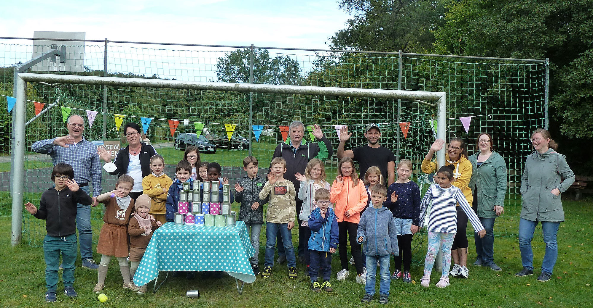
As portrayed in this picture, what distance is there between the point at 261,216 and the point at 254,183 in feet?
1.35

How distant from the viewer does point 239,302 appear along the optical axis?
3812mm

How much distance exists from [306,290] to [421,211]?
1.58m

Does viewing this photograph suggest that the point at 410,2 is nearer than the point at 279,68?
No

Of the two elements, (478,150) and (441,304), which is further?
(478,150)

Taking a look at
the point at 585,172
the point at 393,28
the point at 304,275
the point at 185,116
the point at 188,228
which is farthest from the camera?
the point at 393,28

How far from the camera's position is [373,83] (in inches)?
292

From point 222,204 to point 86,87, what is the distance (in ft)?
16.5

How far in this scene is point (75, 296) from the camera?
3.79m

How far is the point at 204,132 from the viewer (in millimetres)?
6984

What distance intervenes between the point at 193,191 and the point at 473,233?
16.9 ft

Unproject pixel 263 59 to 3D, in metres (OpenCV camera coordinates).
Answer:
(-0.57, -1.61, 6.51)

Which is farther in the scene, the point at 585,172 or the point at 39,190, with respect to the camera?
the point at 585,172

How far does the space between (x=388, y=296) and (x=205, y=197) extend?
2131mm

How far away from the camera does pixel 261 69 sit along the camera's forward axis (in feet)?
21.7

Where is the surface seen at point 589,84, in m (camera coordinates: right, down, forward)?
(6.79, -1.62, 8.89)

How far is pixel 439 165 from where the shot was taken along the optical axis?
469 centimetres

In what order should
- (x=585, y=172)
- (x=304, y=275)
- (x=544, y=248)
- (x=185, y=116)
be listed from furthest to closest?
(x=585, y=172), (x=185, y=116), (x=544, y=248), (x=304, y=275)

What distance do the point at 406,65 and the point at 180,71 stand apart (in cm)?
601

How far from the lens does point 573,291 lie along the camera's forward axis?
423cm

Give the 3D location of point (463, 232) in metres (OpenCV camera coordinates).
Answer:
(1.96, 0.93, 4.50)

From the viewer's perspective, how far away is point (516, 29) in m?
9.92

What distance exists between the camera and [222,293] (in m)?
4.01
